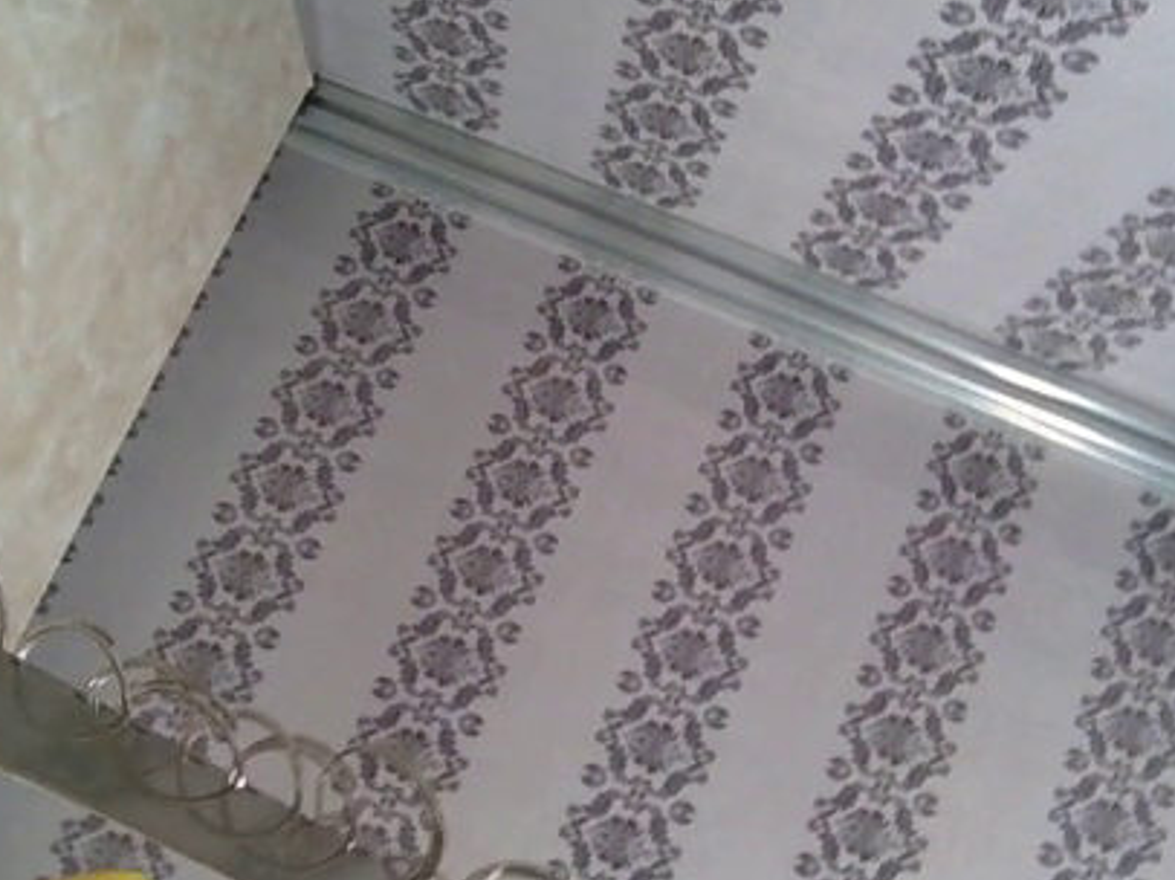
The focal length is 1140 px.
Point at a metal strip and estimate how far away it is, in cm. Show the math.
Position in the image: (565, 212)
Edge pixels: (860, 366), (886, 302)
Apparent span = sqrt((886 - 860)**2 + (366 - 302)**2) = 69 px
Actual span ~ 4.3 cm
Distance from the camera = focal length * actual span / apparent span = 1140 * 4.3 / 69 = 71.0 cm
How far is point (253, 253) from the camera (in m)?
0.743
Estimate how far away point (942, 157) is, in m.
0.583
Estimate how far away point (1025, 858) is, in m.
0.672
